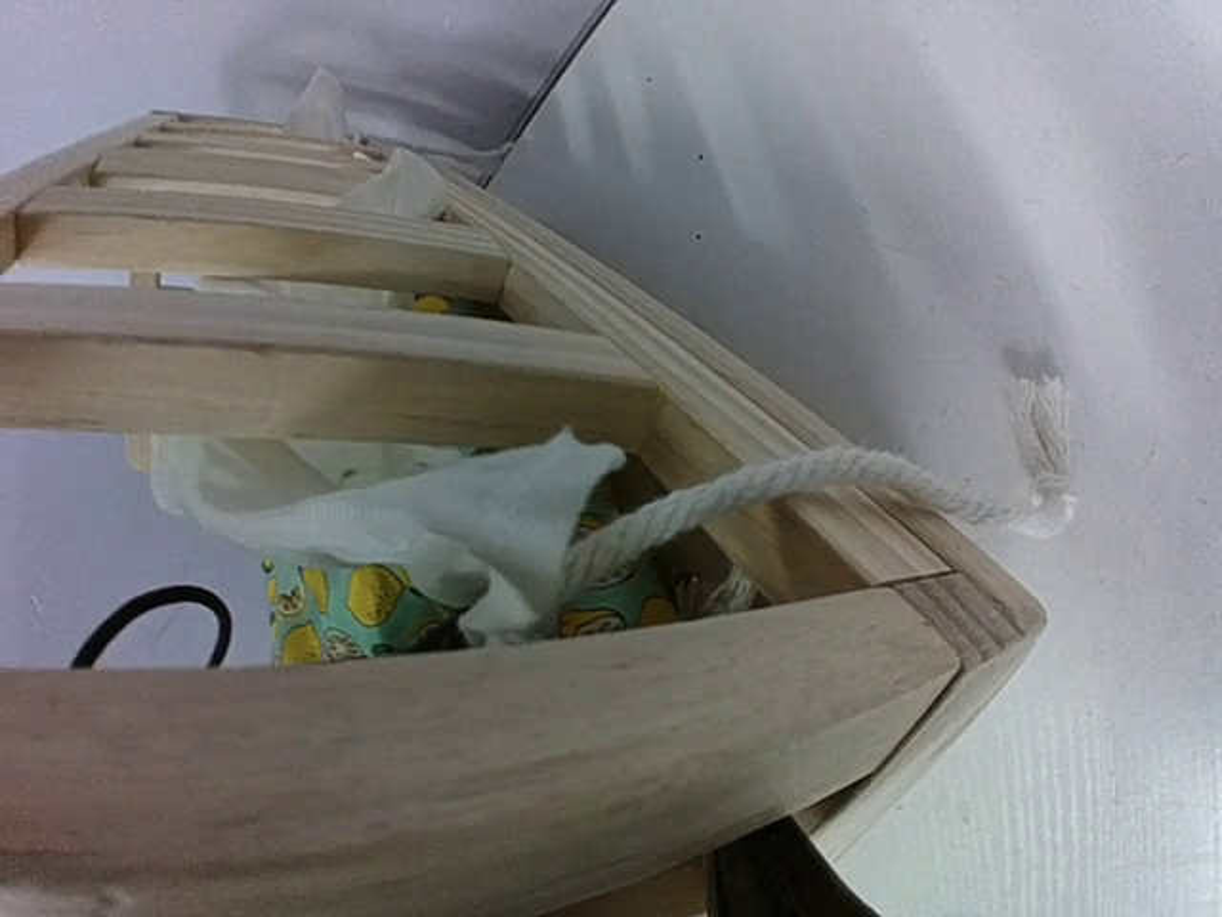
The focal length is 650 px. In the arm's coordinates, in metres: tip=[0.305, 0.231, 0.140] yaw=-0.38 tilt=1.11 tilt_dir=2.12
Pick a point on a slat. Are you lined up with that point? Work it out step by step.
Slat: at (96, 358)
Where the gripper would land if lowered straight down: (1007, 648)
Error right in the picture ≈ -0.023 m
Error up in the picture ≈ 0.066 m
Picture right, in the arm's axes = (cos(yaw), sin(yaw)) = (cos(-0.38), sin(-0.38)) = (0.929, -0.371)
Picture up, in the arm's axes = (-sin(yaw), cos(yaw)) = (0.371, 0.929)
Move = error right × picture right + error up × picture up = -0.023 × (0.929, -0.371) + 0.066 × (0.371, 0.929) = (0.003, 0.070) m
New position = tip + move = (0.305, 0.231) + (0.003, 0.070) = (0.308, 0.301) m
Length of the move = √(0.003² + 0.070²) = 0.070 m
Lined up (within 0.02 m)? 0.070 ≥ 0.02, so no
